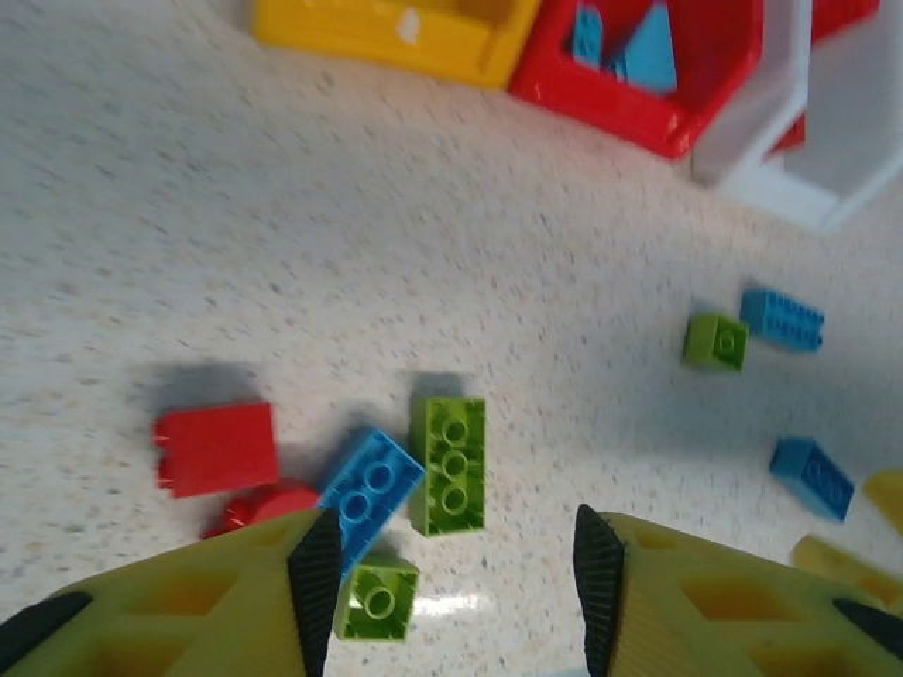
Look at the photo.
The gripper backs away from the blue brick at pixel 800,464 by moving to the left.
In the frame, the yellow-orange container at pixel 469,41 relative to the blue brick at pixel 800,464 is on the left.
The horizontal direction the green brick at pixel 446,423 must move in the image to reach the blue brick at pixel 800,464 is right.
